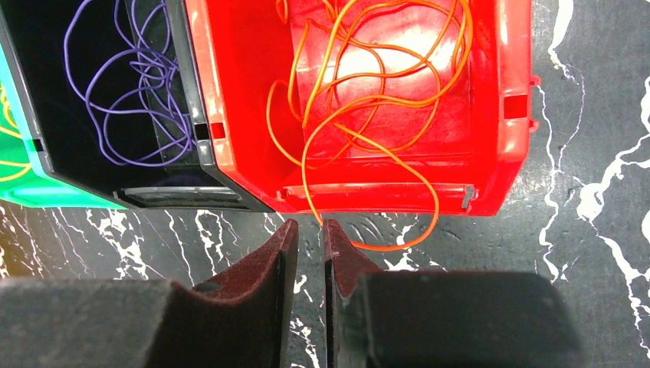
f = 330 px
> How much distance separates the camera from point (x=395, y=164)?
18.5 cm
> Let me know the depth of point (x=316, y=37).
19.1 cm
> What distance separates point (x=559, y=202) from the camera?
17.9 cm
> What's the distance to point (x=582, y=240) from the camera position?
18.1 cm
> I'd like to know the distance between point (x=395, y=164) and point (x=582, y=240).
11.1 cm
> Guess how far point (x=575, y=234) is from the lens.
18.1 cm
